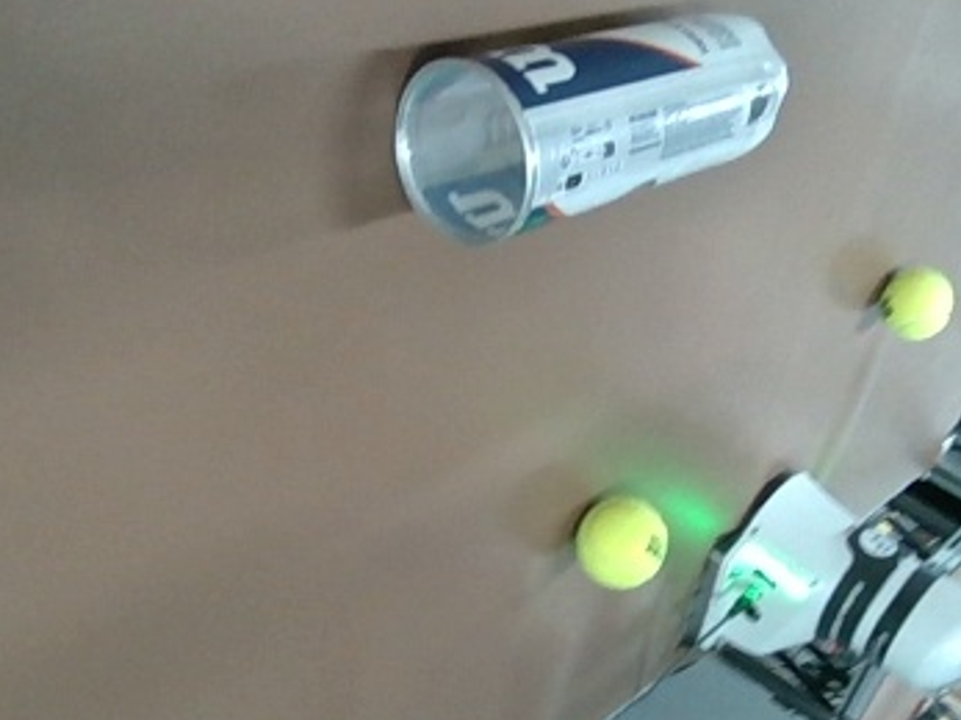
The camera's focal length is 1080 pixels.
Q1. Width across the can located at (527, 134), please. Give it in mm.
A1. 67

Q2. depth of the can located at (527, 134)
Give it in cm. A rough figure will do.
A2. 42

